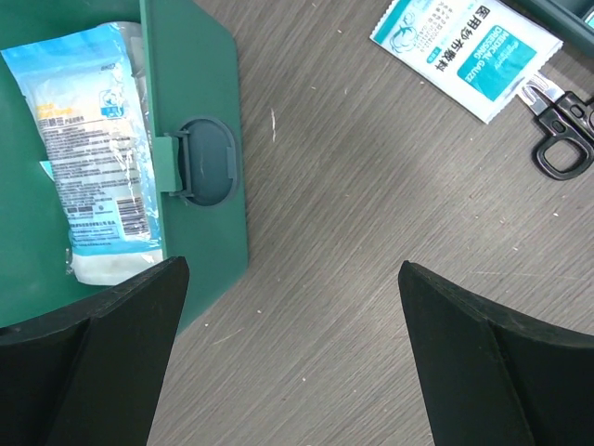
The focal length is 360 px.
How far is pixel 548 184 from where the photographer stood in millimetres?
248

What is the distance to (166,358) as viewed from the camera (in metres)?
0.128

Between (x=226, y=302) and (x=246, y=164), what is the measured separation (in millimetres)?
124

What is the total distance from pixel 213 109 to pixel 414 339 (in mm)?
183

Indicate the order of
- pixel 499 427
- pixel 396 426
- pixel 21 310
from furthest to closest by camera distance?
pixel 396 426, pixel 21 310, pixel 499 427

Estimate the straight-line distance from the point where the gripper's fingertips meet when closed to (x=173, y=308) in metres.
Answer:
0.048

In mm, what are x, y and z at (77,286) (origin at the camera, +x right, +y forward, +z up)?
(-181, 297, -51)

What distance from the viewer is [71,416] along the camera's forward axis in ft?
0.243

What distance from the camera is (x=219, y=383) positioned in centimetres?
34.7

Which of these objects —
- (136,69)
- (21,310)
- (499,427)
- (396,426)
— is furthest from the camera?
(396,426)

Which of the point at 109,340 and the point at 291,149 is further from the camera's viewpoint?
the point at 291,149

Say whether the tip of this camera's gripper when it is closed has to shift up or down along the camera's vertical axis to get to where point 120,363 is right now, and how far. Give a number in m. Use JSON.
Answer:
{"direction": "down", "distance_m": 0.019}

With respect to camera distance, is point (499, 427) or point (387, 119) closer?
point (499, 427)

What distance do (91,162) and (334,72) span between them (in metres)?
0.184

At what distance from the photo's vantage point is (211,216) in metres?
0.236

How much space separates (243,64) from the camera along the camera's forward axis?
284 millimetres

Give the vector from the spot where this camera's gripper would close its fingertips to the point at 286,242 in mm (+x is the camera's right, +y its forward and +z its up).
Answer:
(-7, 154, 2)

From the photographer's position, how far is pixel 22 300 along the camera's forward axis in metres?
0.261

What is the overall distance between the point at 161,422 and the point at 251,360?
13.3 cm

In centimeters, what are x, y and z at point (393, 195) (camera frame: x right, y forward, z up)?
(7.3, 27.5, 2.2)

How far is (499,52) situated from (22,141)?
0.337 m

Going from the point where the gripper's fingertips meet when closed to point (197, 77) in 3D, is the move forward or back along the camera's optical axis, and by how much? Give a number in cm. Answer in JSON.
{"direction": "forward", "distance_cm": 6.4}

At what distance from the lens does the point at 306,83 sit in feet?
0.902

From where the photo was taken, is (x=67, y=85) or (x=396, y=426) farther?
(x=396, y=426)

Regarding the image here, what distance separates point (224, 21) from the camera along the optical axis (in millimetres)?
281

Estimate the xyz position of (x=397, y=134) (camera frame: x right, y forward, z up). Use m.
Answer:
(0.074, 0.266, 0.066)

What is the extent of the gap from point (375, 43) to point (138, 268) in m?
0.238
